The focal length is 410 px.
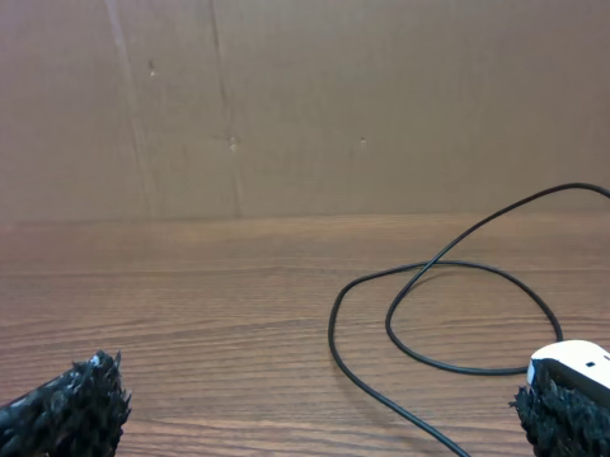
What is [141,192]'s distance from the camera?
26.28 inches

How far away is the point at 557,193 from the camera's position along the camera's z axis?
1.927 feet

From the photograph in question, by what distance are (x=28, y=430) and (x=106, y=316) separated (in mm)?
420

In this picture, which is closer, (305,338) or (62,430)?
(62,430)

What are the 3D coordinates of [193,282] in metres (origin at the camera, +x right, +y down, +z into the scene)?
(-0.130, 0.064, 0.498)

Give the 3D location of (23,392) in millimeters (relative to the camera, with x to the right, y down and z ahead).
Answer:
(-235, 138, 358)

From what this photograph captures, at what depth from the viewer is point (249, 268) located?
0.51 m

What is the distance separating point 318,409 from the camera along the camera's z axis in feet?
1.03

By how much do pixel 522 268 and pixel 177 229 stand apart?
48.4 centimetres

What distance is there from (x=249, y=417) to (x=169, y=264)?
281 millimetres

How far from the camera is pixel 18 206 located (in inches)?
27.77

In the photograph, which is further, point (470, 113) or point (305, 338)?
point (470, 113)

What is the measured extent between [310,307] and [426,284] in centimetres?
13.1

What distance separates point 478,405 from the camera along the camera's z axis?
300 millimetres

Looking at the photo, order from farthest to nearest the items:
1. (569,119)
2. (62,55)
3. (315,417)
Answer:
1. (62,55)
2. (569,119)
3. (315,417)

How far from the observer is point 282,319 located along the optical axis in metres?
0.42

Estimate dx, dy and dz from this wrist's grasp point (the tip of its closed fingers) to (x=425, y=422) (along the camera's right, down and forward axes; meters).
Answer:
(0.077, 0.099, 0.183)

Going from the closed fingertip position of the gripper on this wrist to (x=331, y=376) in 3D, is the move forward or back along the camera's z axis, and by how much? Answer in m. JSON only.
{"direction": "forward", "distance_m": 0.247}

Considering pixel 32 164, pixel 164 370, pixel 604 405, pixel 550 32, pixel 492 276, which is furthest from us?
pixel 32 164

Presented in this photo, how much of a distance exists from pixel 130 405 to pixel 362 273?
0.27 metres

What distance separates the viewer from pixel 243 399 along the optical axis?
32.9 cm

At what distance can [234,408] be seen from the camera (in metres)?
0.32

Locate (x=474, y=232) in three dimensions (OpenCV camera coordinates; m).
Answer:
(0.232, 0.006, 0.547)

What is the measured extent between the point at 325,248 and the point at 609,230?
0.38 metres

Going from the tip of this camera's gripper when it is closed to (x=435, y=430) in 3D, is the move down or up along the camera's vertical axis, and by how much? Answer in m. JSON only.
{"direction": "down", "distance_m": 0.101}

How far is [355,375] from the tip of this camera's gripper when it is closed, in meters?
0.26

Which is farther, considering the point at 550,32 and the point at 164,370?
the point at 550,32
